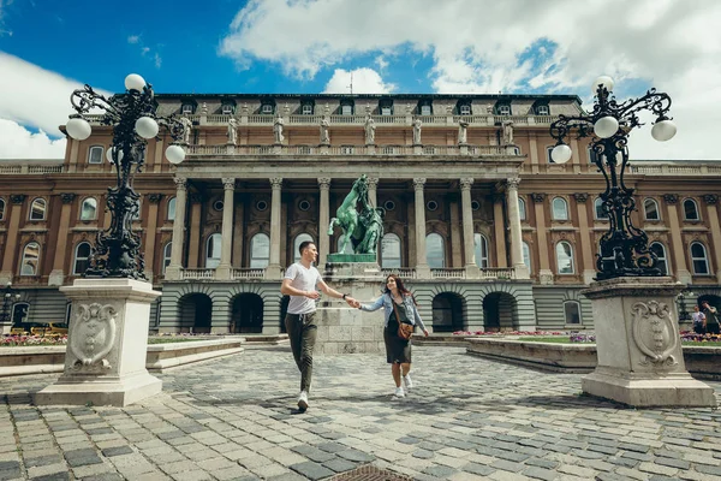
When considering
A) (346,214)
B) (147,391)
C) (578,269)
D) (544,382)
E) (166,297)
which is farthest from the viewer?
(578,269)

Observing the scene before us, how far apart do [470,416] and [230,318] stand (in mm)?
26430

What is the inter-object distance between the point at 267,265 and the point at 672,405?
94.3 ft

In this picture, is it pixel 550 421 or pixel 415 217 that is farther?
pixel 415 217

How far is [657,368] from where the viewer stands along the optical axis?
525cm

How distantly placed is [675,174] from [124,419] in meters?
43.2

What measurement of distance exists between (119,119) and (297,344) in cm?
495

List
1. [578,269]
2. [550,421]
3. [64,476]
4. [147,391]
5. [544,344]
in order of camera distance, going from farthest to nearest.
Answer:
[578,269] > [544,344] > [147,391] > [550,421] > [64,476]

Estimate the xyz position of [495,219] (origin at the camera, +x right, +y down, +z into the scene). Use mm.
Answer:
(11112, -1729, 34062)

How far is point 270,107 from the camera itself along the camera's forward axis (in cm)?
3825

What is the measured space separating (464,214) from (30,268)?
34.5m

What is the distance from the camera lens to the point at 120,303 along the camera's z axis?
5320 mm

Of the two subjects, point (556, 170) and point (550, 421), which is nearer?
point (550, 421)

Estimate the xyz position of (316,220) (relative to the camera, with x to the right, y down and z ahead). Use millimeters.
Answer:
(-3625, -1639, 34250)

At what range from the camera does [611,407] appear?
5203mm

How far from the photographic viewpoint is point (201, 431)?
4.01 metres

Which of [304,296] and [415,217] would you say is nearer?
[304,296]

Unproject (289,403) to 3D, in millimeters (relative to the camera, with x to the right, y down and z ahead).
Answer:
(-935, 2130, 5422)

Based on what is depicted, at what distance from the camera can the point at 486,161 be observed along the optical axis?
31156 mm

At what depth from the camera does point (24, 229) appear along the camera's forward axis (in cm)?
3353

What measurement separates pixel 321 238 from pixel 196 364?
2050 centimetres

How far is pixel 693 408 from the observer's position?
201 inches

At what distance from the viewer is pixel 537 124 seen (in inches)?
1431
